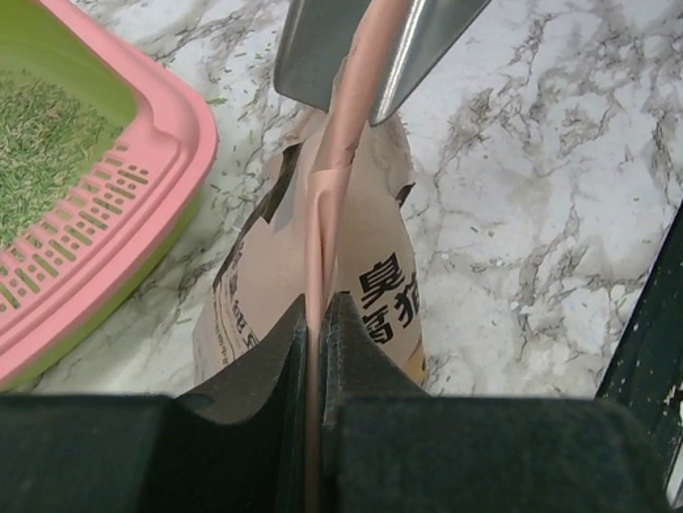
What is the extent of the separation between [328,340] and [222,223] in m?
0.344

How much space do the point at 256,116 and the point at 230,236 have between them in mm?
130

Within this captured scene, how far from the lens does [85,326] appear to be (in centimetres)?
35.9

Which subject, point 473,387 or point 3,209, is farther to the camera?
point 3,209

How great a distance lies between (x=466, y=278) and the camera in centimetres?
42.2

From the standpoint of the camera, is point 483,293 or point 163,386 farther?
point 483,293

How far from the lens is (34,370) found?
343 millimetres

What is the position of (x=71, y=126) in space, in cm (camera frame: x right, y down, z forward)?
(-24.6, -11.8, 46.4)

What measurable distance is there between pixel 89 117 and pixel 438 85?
33.5 centimetres

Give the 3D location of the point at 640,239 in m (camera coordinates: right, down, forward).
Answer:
(0.263, -0.015, 0.446)

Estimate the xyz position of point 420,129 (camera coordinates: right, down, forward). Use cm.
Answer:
(7.5, -12.1, 48.6)

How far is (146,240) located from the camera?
1.086ft

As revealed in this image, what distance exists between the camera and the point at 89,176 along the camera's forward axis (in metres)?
0.346

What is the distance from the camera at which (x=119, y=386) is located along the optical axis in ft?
1.224

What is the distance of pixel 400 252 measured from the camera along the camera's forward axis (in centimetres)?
21.4

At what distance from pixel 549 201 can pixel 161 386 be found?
359 mm

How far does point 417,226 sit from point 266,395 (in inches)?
14.78

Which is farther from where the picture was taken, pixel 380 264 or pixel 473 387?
pixel 473 387

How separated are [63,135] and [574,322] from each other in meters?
0.468

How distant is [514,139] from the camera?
486mm

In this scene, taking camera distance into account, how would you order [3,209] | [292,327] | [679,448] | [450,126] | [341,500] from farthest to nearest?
[450,126] → [3,209] → [679,448] → [292,327] → [341,500]

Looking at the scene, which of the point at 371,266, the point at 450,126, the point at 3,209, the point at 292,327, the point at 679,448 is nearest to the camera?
the point at 292,327

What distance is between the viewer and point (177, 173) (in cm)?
34.9
